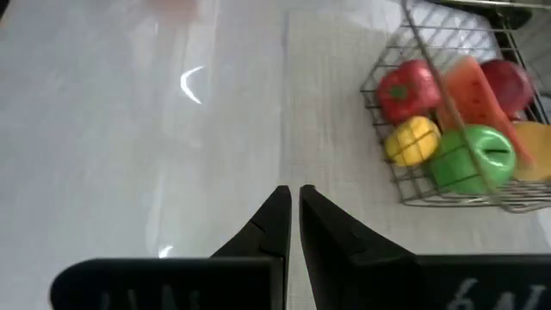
Give your best guess for how wide the lemon at x=411, y=139 is. (in centimetres) Roughly is fine. Digits only.
6
Depth of the red pepper at x=402, y=91 from the viewer (centimetres)? Roughly is fine. Digits only.
33
